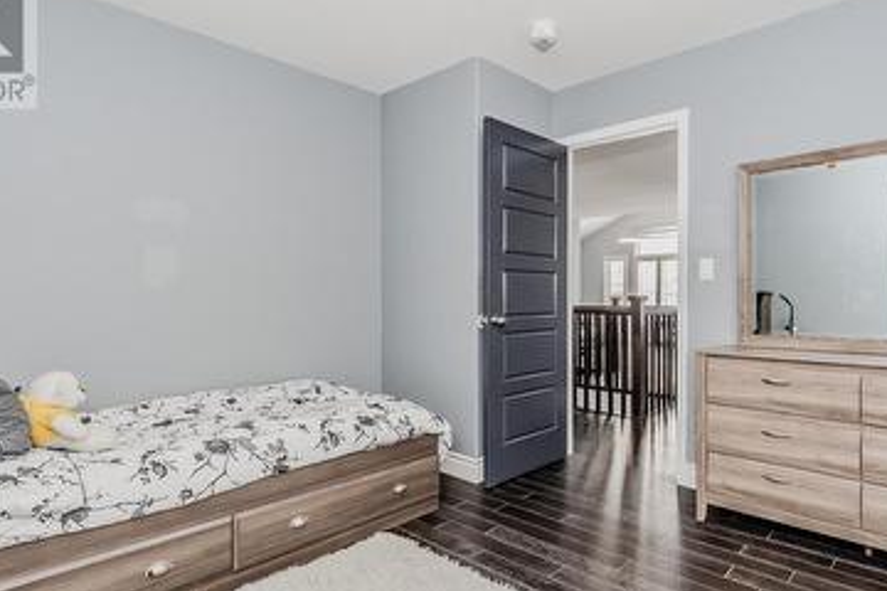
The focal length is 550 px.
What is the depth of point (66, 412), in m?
2.053
